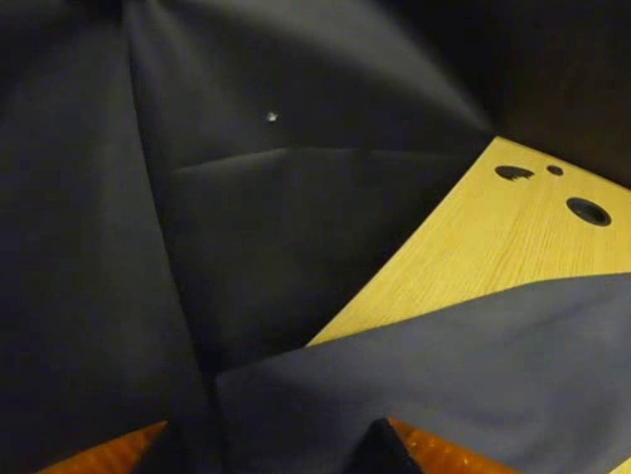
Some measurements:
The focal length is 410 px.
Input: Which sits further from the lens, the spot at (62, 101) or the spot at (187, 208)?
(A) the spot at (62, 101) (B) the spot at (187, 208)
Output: B
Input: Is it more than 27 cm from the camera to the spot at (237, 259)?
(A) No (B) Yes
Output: B
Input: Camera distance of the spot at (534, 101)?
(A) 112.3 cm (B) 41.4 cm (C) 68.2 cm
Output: B
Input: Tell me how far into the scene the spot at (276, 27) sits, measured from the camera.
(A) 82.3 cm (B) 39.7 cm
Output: B
